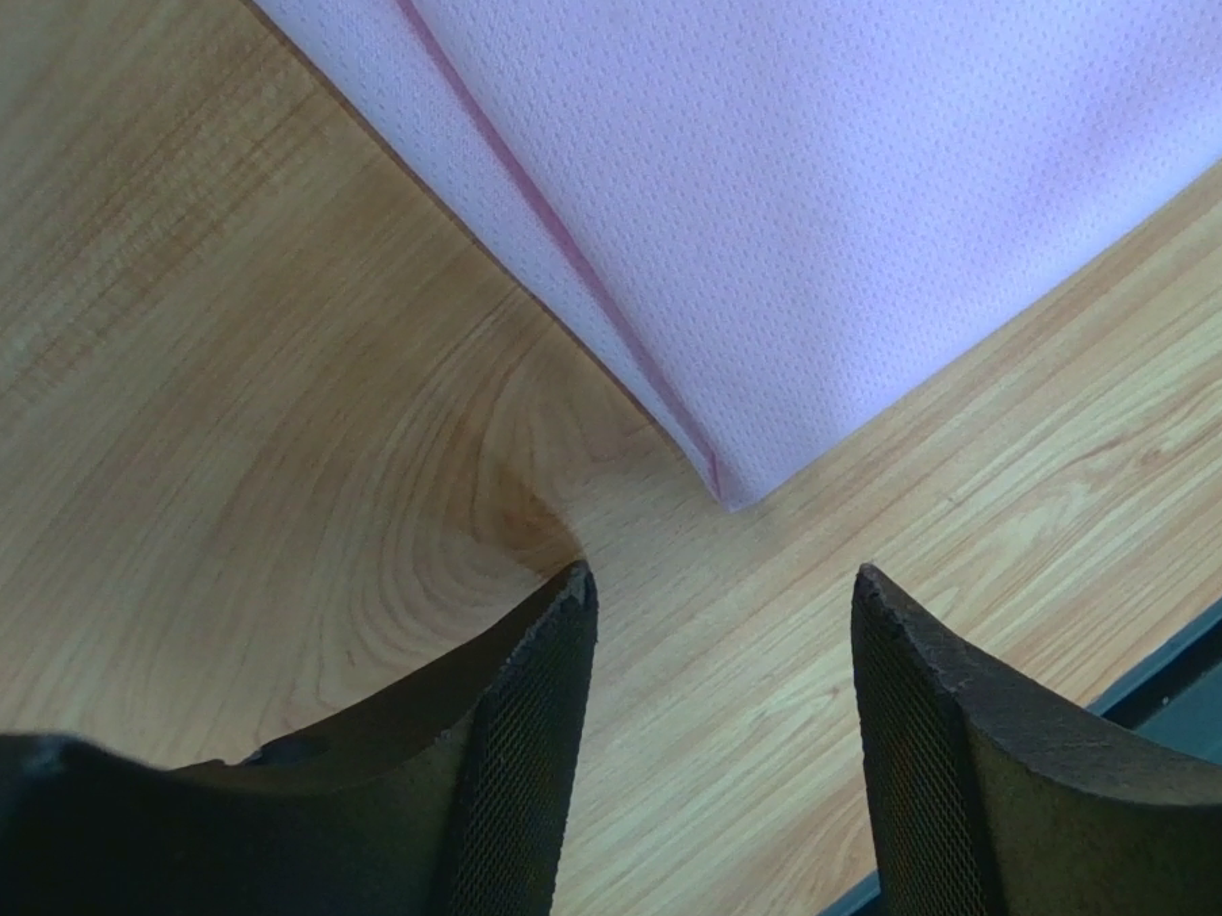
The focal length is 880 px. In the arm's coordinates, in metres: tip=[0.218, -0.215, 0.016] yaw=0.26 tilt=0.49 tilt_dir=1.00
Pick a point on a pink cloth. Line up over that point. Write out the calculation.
Pink cloth: at (786, 167)
Where the gripper would land: (697, 543)
Offset right in the image ≈ 0.010 m
Offset up in the image ≈ 0.067 m
Image right, in the arm's axes = (cos(yaw), sin(yaw)) = (cos(0.26), sin(0.26)) = (0.966, 0.257)
Image up, in the arm's axes = (-sin(yaw), cos(yaw)) = (-0.257, 0.966)
Move = offset right × image right + offset up × image up = 0.010 × (0.966, 0.257) + 0.067 × (-0.257, 0.966) = (-0.008, 0.067) m
Target = tip + move = (0.218, -0.215) + (-0.008, 0.067) = (0.210, -0.148) m
Length of the move = √((-0.008)² + 0.067²) = 0.067 m
Lined up to begin with (within 0.02 m)? 0.067 ≥ 0.02, so no
